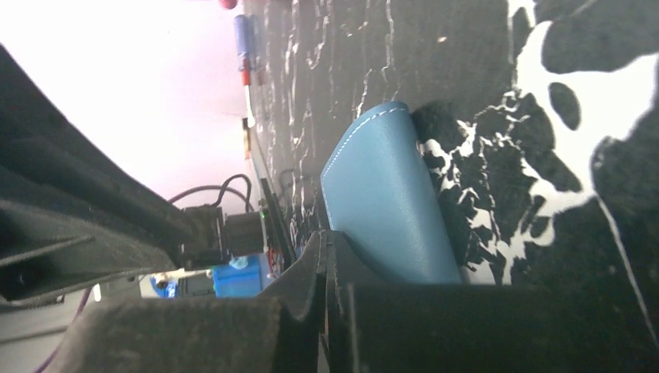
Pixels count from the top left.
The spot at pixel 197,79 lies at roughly 736 millimeters from the camera.
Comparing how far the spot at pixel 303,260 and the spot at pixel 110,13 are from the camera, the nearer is the spot at pixel 303,260.
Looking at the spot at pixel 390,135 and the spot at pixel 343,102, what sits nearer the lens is the spot at pixel 390,135.
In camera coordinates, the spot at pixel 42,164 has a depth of 148 millimeters.
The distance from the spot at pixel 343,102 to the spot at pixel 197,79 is 676 millimeters.
